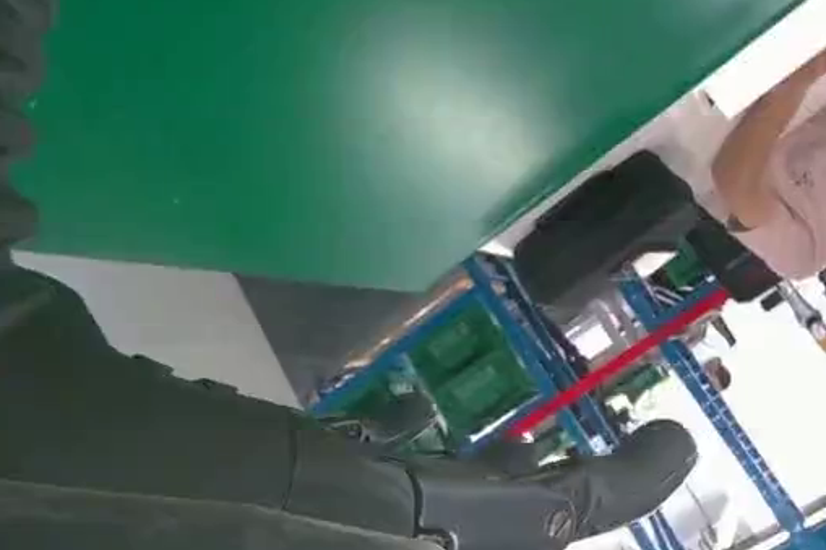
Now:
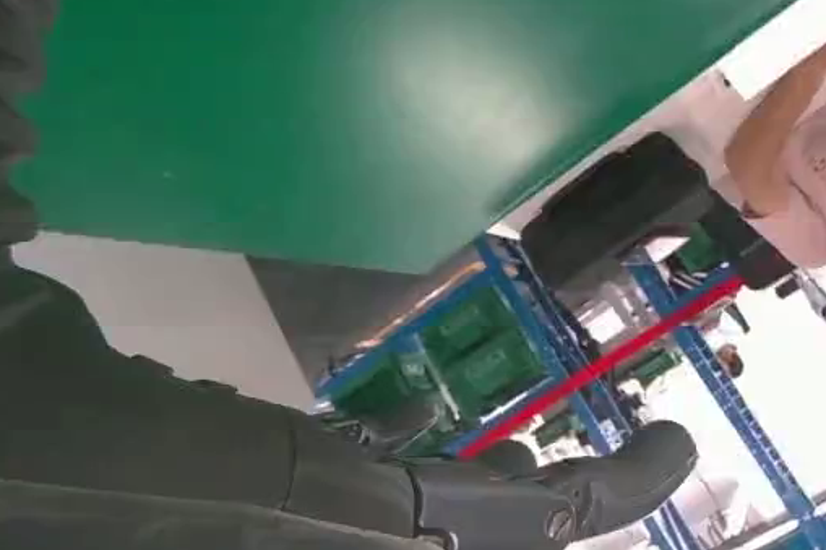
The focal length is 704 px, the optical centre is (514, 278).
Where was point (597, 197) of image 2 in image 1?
[588, 214]
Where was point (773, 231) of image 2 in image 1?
[759, 243]
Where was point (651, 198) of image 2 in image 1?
[639, 215]
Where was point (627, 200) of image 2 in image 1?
[616, 217]
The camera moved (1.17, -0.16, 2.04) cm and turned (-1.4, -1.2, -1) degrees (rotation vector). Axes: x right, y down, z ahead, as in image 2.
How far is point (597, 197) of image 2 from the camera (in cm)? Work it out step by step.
In image 1: (588, 214)
Lens distortion: small
Without the rotation = (588, 214) rotated by (1.4, 1.2, 1) degrees = (604, 198)
Disparity in x = 604 − 597 = 7 px, too small to triangulate
Depth by eye ≈ 94.6 cm
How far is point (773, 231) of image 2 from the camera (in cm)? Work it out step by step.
In image 1: (759, 243)
Lens distortion: small
Without the rotation = (759, 243) rotated by (1.4, 1.2, 1) degrees = (777, 230)
Disparity in x = 777 − 773 = 4 px, too small to triangulate
Depth by eye ≈ 132.8 cm
